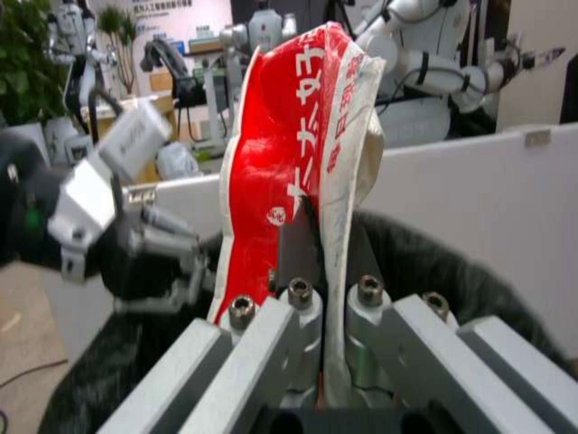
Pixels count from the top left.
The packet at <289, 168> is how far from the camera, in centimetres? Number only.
14.7
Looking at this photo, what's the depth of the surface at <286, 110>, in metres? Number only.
0.153
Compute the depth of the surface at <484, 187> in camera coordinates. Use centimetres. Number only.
53.0
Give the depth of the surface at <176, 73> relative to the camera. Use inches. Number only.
103.8
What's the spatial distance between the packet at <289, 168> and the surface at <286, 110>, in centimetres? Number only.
2.4
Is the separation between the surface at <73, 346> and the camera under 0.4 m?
no
